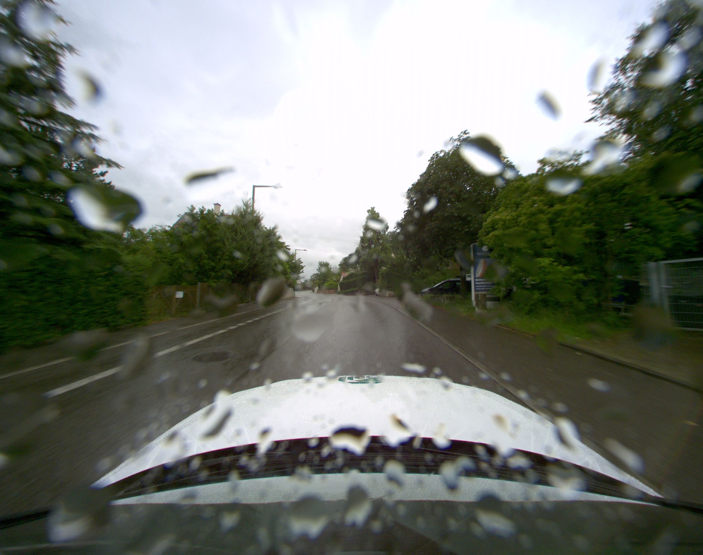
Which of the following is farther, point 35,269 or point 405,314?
point 405,314

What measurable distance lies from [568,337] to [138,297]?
11.6 metres

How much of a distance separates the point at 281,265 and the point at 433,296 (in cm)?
1471

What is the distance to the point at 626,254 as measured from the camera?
28.2ft

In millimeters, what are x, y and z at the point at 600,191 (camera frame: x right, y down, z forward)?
(7064, -2413, 7607)

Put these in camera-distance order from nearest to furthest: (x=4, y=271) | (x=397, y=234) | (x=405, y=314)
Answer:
(x=4, y=271) < (x=405, y=314) < (x=397, y=234)

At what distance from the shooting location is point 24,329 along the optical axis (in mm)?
5476

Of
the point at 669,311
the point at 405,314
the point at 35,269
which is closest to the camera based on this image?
the point at 35,269

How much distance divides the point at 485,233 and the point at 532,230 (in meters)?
2.56

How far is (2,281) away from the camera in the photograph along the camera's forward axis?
5.13 m

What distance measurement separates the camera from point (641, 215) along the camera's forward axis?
694 cm

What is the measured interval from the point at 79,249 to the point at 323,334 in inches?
267

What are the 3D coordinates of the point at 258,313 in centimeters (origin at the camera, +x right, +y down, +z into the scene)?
(-462, 173, 1234)

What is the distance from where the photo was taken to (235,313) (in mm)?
11830

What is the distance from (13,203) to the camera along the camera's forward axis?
6.01 meters

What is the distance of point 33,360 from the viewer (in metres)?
5.57

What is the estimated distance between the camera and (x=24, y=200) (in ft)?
19.5

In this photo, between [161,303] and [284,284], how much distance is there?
1904 centimetres

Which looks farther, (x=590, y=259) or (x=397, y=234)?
(x=397, y=234)

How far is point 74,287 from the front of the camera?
6.45m

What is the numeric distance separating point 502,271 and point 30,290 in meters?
12.1

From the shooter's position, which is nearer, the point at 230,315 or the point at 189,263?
the point at 230,315

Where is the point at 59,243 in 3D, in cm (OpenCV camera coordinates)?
(-782, -85, 693)
